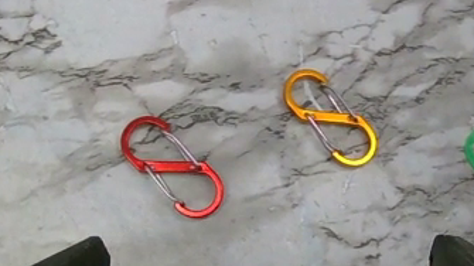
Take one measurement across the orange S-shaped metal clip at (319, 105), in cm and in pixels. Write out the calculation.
Physical size ≈ 5.1 cm
Endpoints: (291, 75), (369, 160)
Size in pixels = √((369 − 291)² + (160 − 75)²) = 115 px
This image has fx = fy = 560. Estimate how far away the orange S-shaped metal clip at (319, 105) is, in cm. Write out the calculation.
Depth = focal length × physical size / size in pixels = 560 × 5.1 / 115 = 24.8 cm
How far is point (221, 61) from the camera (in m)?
0.248
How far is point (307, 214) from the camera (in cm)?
24.2
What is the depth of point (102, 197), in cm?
22.9
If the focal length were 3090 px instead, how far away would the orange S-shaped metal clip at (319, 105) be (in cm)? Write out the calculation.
Depth = focal length × physical size / size in pixels = 3090 × 5.1 / 115 = 137.0 cm
